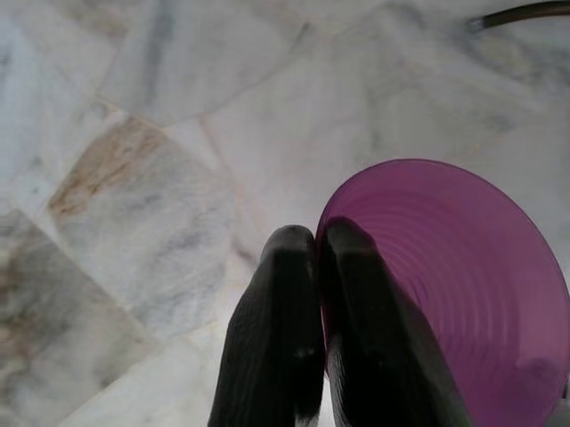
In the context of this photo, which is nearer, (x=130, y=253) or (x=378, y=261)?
(x=378, y=261)

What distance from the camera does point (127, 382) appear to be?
72.4 centimetres

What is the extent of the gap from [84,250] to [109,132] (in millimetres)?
257

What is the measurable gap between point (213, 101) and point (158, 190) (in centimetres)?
21.4

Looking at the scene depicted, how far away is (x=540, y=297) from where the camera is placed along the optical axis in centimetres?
11.5

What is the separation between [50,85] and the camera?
0.824 meters

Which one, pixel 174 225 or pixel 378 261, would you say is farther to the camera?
pixel 174 225

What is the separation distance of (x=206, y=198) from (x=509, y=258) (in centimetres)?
63.8

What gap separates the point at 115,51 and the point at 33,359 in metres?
0.705

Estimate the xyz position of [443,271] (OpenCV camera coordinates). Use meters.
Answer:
(0.055, 0.020, 0.128)

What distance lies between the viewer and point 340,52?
70.1cm

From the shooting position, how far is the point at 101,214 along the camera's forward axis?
0.760m

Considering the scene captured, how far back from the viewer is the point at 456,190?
0.127 m

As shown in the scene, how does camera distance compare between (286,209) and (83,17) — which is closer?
(286,209)

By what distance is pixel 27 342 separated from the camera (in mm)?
794

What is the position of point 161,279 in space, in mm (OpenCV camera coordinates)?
(-249, 127, 720)

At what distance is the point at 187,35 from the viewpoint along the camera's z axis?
788mm

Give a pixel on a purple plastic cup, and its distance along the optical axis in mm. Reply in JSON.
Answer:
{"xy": [463, 294], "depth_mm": 124}
